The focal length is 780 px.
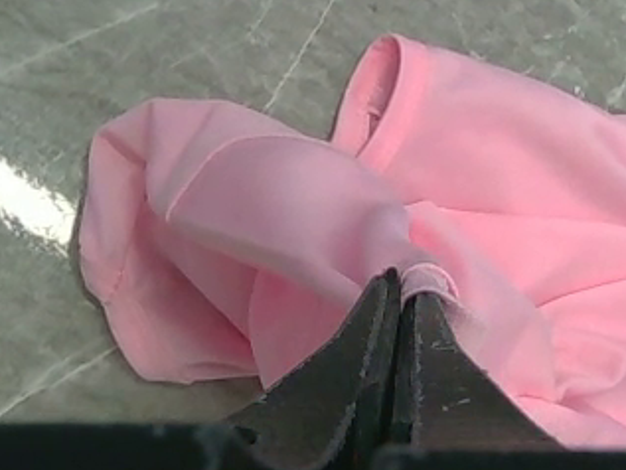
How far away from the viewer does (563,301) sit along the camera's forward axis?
1.188ft

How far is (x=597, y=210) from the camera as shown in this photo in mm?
378

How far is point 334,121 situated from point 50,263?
0.130 meters

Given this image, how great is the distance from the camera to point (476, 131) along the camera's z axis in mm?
350

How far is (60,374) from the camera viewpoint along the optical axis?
0.296 meters

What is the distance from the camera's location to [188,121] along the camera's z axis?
29.3 centimetres

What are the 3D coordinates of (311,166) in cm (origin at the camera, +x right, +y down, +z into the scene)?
(0.0, -2.1, 23.9)

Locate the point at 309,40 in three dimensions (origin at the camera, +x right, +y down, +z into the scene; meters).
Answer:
(-0.001, -0.087, 0.346)

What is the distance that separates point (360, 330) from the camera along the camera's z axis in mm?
114

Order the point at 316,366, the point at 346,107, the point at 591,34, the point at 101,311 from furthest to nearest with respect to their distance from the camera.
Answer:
the point at 591,34, the point at 346,107, the point at 101,311, the point at 316,366

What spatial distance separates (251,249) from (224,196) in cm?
3.0

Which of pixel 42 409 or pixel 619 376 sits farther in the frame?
pixel 619 376

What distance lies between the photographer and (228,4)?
334 mm

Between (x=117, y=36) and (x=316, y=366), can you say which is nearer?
(x=316, y=366)

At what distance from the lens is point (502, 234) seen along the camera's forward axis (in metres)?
0.359

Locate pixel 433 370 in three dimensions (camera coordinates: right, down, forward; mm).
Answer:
(15, 17, 97)

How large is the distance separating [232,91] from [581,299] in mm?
191

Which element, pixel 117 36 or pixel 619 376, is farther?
pixel 619 376

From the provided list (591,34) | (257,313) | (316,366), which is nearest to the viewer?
(316,366)

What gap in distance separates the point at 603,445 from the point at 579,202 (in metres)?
0.118

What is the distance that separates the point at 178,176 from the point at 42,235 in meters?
0.058

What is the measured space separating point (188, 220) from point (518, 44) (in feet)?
0.721

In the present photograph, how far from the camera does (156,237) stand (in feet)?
0.974
